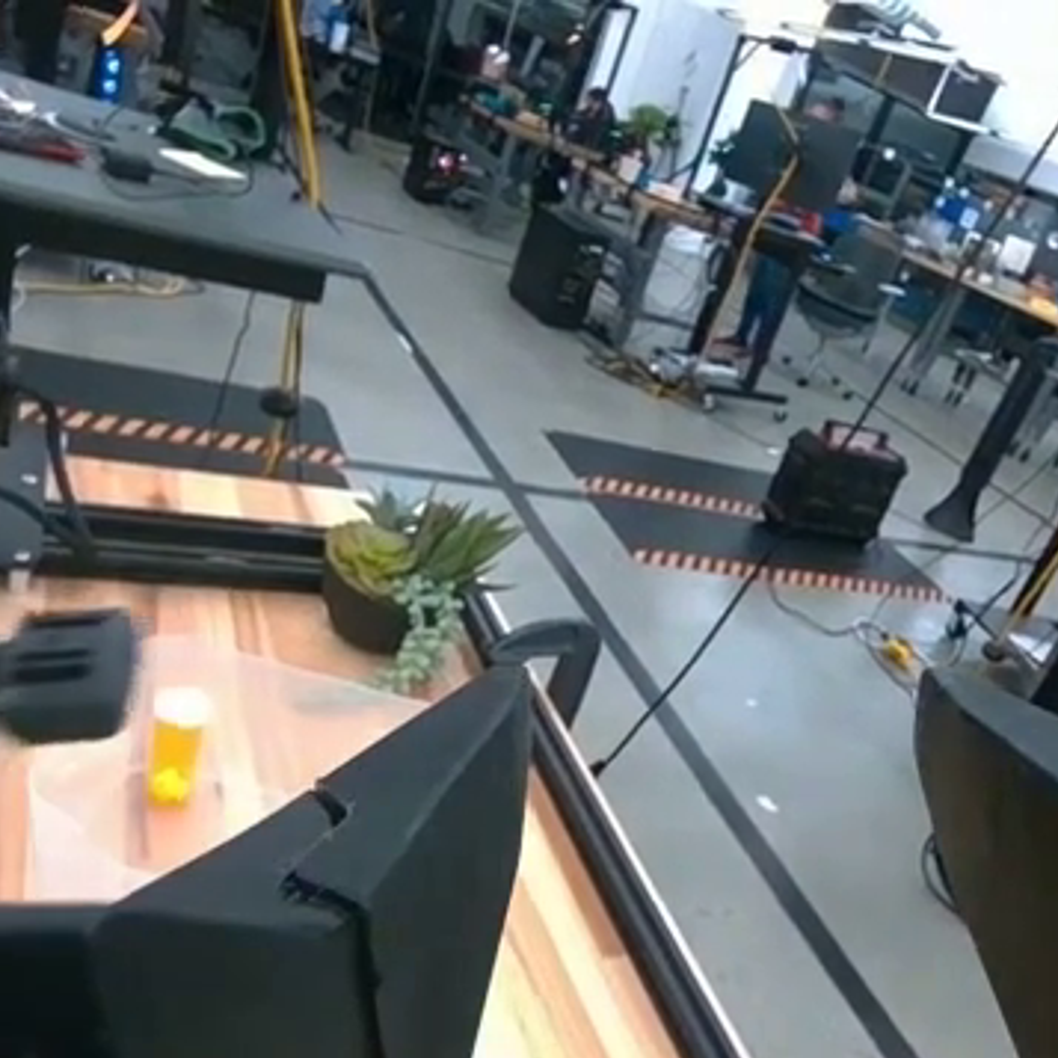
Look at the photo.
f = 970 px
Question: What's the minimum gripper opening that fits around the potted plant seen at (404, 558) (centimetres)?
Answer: 11.1 cm

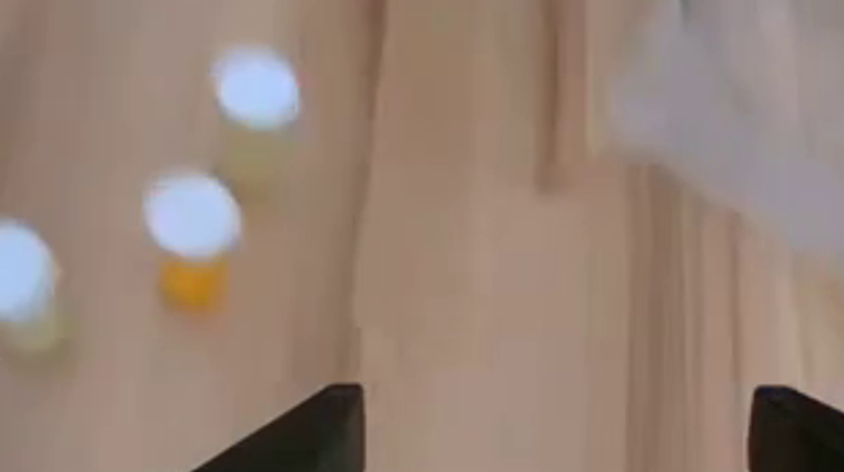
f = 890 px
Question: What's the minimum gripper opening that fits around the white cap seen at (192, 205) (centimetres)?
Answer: 2.7 cm

